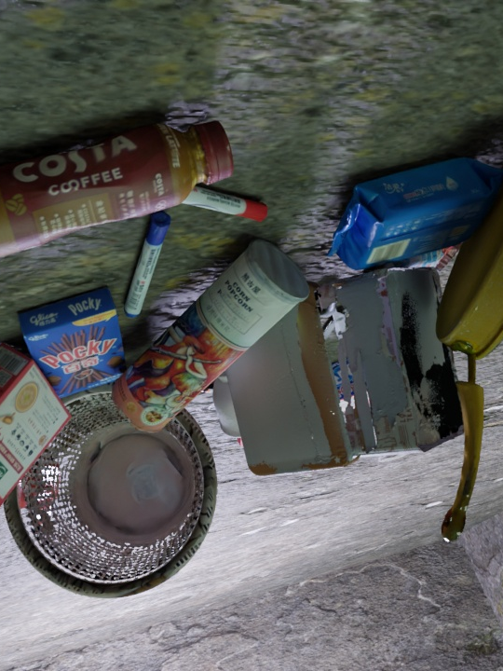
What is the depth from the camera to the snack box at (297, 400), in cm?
114.0
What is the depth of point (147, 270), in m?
0.730
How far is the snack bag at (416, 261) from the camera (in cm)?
88.8
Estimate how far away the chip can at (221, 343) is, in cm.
81.2
